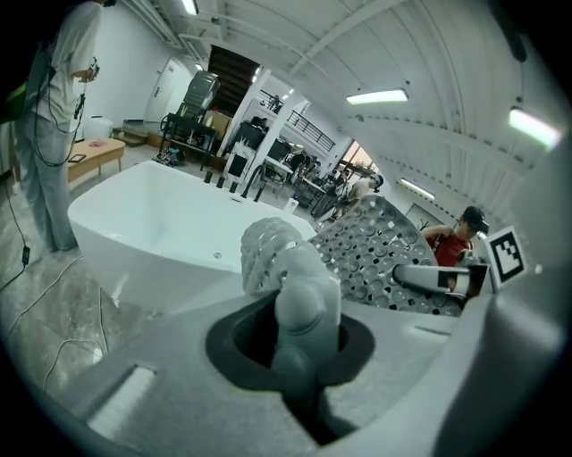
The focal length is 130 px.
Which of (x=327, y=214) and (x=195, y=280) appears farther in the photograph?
(x=327, y=214)

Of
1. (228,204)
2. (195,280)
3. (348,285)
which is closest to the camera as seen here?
(348,285)

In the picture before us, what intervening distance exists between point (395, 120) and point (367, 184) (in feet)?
5.371

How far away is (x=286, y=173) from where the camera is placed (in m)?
3.262

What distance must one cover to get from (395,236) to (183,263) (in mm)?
544

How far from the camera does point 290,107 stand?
94.72 inches

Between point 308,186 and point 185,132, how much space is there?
3.275m

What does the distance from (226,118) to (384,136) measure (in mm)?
3584

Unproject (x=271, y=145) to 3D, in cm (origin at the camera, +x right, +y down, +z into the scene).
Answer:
(-35.5, -182.1, 280.3)

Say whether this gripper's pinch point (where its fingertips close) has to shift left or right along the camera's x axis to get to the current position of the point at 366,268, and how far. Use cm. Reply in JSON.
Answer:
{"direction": "right", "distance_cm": 12.0}

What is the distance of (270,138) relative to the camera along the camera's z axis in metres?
2.701

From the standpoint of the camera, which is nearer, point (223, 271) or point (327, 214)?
point (223, 271)

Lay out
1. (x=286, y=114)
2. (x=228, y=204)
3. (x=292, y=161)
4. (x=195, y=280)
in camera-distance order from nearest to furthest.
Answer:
(x=195, y=280), (x=228, y=204), (x=286, y=114), (x=292, y=161)

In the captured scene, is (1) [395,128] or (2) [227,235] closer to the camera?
(2) [227,235]

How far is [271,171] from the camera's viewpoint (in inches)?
134.84

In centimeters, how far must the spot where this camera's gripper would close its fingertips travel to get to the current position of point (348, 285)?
13.6

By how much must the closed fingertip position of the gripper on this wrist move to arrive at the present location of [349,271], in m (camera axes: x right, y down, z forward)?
(0.098, 0.025, 0.102)

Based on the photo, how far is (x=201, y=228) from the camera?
2.967ft

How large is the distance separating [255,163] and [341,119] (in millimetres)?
2599

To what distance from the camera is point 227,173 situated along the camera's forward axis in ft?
8.213

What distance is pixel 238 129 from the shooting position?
103.12 inches

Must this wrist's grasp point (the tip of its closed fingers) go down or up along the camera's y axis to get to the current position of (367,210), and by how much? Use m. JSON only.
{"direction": "up", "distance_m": 0.083}

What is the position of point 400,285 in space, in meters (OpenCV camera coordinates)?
(0.157, 0.082, 0.145)

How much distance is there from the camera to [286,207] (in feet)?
3.888

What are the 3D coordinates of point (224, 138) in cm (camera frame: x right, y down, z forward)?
(-138.7, -195.2, 256.4)

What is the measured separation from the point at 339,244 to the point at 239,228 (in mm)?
895

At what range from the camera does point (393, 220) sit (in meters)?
0.191
